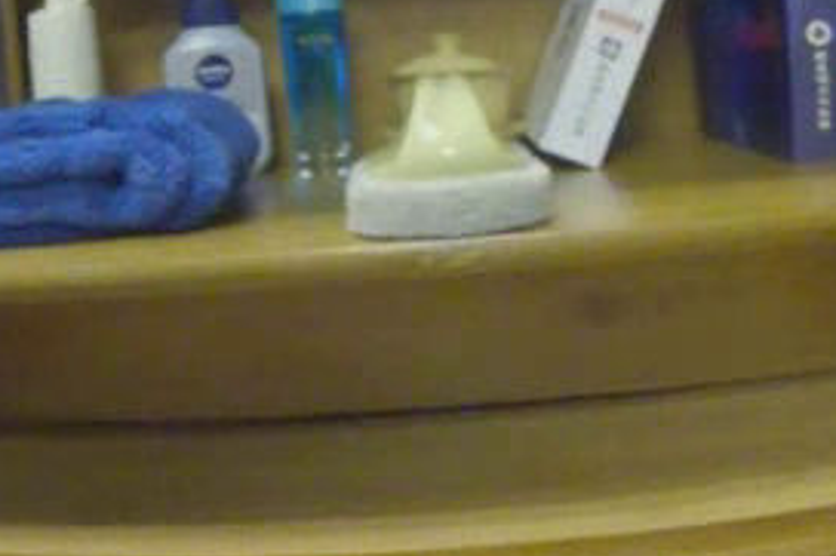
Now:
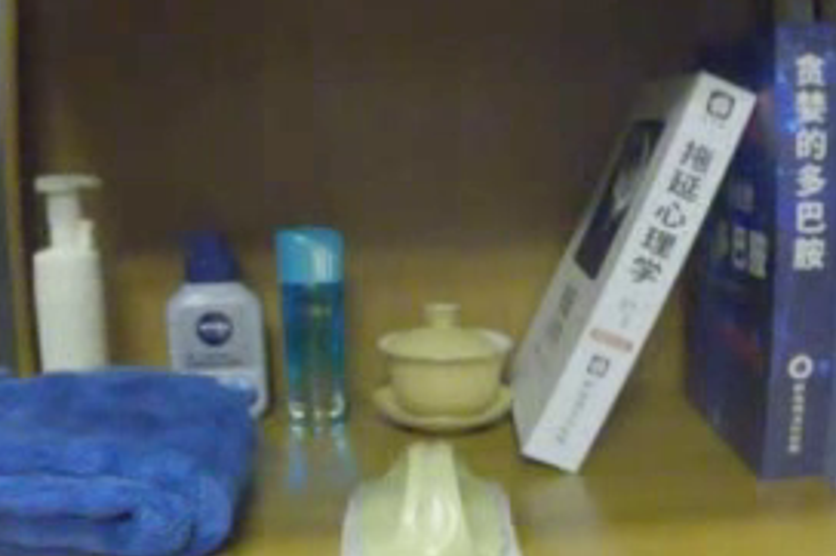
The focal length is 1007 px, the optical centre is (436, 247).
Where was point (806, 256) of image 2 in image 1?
out of view
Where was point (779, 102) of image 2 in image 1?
out of view
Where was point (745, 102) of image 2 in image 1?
out of view
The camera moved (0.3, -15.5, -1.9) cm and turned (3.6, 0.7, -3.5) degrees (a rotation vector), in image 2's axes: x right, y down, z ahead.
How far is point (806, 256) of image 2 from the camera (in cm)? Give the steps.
In image 1: out of view, so can't triangulate
Depth ≈ 50.2 cm
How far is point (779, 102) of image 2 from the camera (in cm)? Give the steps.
In image 1: out of view, so can't triangulate
Depth ≈ 50.1 cm
